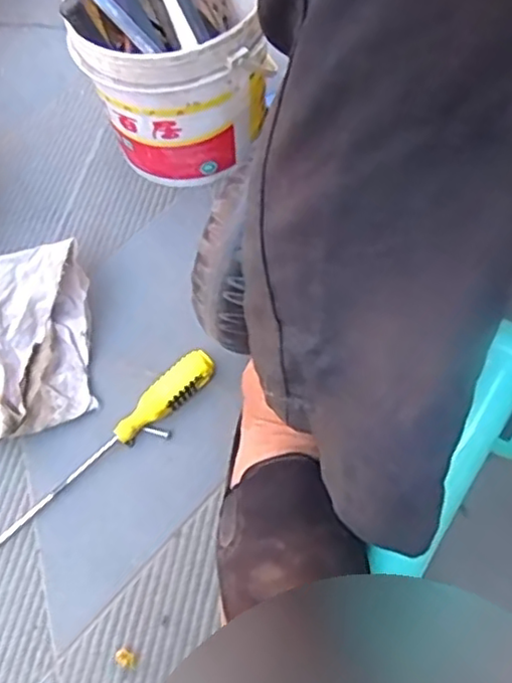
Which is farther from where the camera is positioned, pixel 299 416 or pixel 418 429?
pixel 299 416

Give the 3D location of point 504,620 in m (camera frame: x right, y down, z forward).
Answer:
(0.182, 0.205, 0.536)

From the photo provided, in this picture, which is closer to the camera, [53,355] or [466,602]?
[466,602]

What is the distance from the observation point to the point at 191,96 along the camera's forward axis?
1.918 feet

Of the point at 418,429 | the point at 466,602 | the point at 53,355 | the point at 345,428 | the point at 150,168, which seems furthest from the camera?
the point at 150,168

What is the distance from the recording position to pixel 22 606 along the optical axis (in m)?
0.53

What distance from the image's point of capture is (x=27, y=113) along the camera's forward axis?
0.81 m

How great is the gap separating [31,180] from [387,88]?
657 mm

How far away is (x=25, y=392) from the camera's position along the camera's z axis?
580mm

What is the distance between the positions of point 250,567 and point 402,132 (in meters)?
0.32

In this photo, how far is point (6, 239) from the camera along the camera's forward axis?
2.290ft

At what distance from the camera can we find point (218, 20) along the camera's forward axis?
2.158 ft

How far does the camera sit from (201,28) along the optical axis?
0.66 meters

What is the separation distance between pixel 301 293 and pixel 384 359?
0.147 ft

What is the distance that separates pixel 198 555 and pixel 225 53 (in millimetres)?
431

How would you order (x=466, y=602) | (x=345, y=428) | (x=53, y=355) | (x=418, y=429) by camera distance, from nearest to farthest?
(x=418, y=429) → (x=345, y=428) → (x=466, y=602) → (x=53, y=355)

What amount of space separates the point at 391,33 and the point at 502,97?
33 millimetres

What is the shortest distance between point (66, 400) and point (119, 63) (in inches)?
12.23

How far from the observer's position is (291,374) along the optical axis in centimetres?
36.0

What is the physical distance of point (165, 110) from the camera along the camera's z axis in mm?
596

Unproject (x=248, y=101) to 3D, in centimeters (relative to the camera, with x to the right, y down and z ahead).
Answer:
(-0.8, -24.7, 64.4)

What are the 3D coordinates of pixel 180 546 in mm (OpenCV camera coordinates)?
(-65, 167, 550)

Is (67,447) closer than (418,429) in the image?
No
